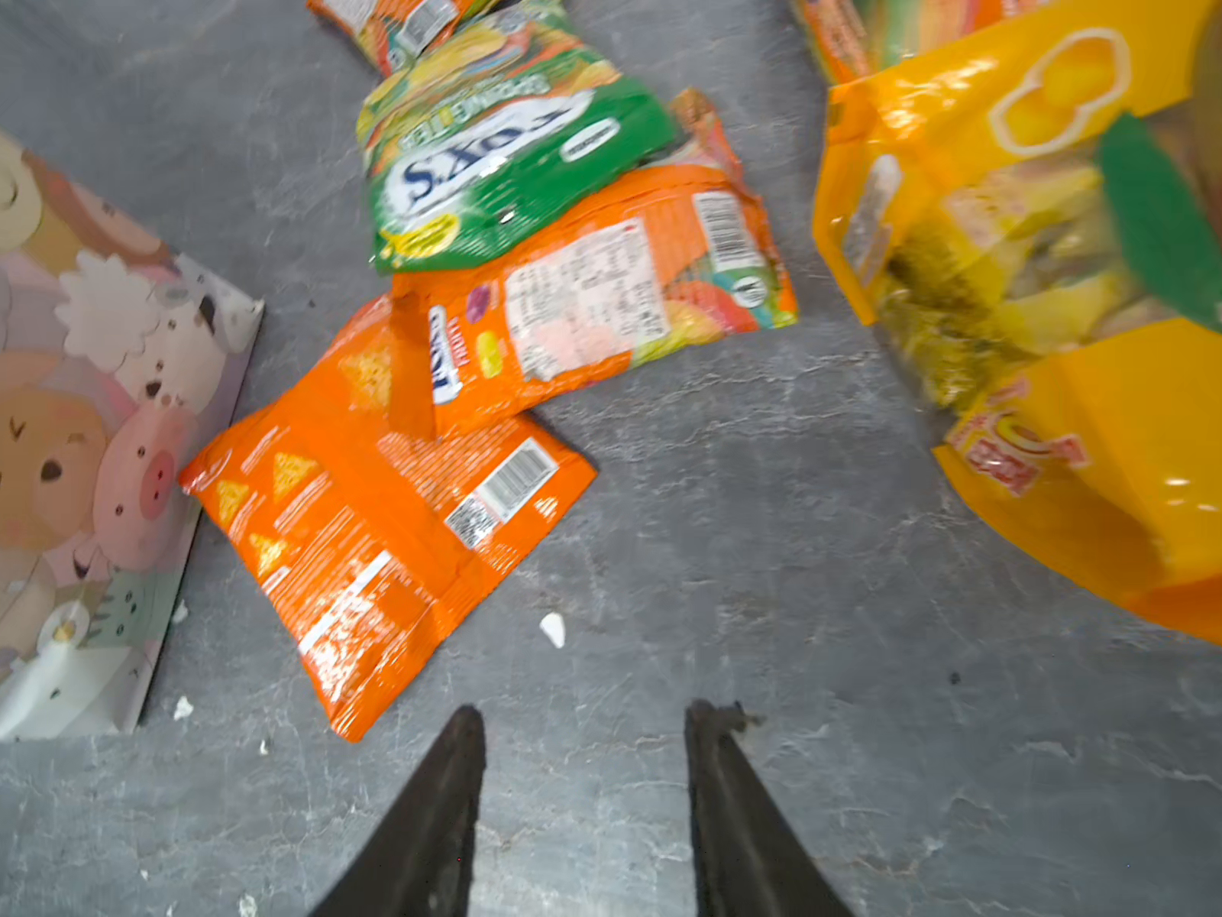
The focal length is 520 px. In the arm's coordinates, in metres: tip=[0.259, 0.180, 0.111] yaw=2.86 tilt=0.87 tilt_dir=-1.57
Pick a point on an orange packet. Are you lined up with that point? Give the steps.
Orange packet: at (379, 526)
Spot straight below the gripper: (662, 691)
Offset right in the picture ≈ -0.102 m
Offset up in the picture ≈ 0.055 m
Picture right, in the arm's axes = (cos(yaw), sin(yaw)) = (cos(2.86), sin(2.86)) = (-0.961, 0.278)
Picture up, in the arm's axes = (-sin(yaw), cos(yaw)) = (-0.278, -0.961)
Move = offset right × picture right + offset up × picture up = -0.102 × (-0.961, 0.278) + 0.055 × (-0.278, -0.961) = (0.083, -0.081) m
Target = tip + move = (0.259, 0.180) + (0.083, -0.081) = (0.342, 0.099) m
Distance to move = √(0.083² + (-0.081)²) = 0.116 m
Lined up (within 0.02 m)? 0.116 ≥ 0.02, so no
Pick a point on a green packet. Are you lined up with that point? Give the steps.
Green packet: at (496, 131)
Spot straight below the gripper: (662, 691)
Offset right in the picture ≈ -0.051 m
Offset up in the picture ≈ 0.209 m
Picture right, in the arm's axes = (cos(yaw), sin(yaw)) = (cos(2.86), sin(2.86)) = (-0.961, 0.278)
Picture up, in the arm's axes = (-sin(yaw), cos(yaw)) = (-0.278, -0.961)
Move = offset right × picture right + offset up × picture up = -0.051 × (-0.961, 0.278) + 0.209 × (-0.278, -0.961) = (-0.009, -0.215) m
Target = tip + move = (0.259, 0.180) + (-0.009, -0.215) = (0.250, -0.035) m
Distance to move = √((-0.009)² + (-0.215)²) = 0.215 m
Lined up (within 0.02 m)? 0.215 ≥ 0.02, so no
